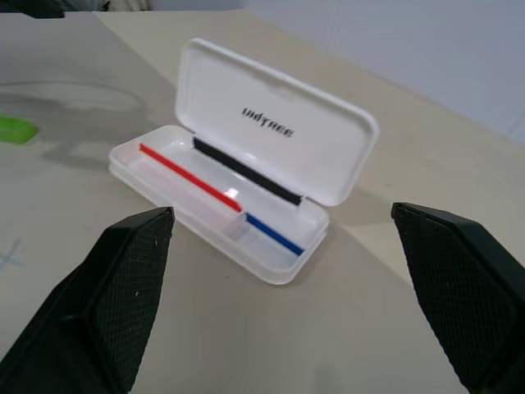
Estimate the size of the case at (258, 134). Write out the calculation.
Actual span ≈ 15.0 cm
Edge pixels: (192, 230), (296, 81)
Apparent span = sqrt((296 - 192)^2 + (230 - 81)^2) = 182 px
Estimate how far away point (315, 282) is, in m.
0.250
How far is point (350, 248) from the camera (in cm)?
28.1
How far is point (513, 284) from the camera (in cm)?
5.9
